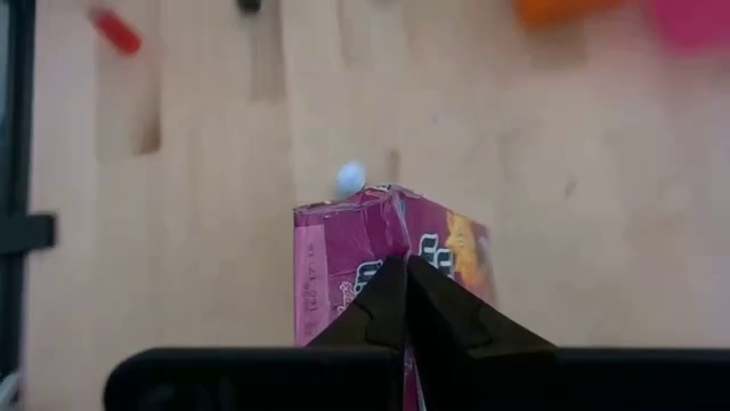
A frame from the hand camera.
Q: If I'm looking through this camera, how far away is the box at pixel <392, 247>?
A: 4.4in
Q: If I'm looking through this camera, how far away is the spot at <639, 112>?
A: 11.4in
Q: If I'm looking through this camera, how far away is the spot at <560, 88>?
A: 11.4in
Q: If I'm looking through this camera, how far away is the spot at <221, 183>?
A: 10.3in
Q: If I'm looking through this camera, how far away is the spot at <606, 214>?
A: 10.8in
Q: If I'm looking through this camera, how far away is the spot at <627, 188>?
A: 10.9in
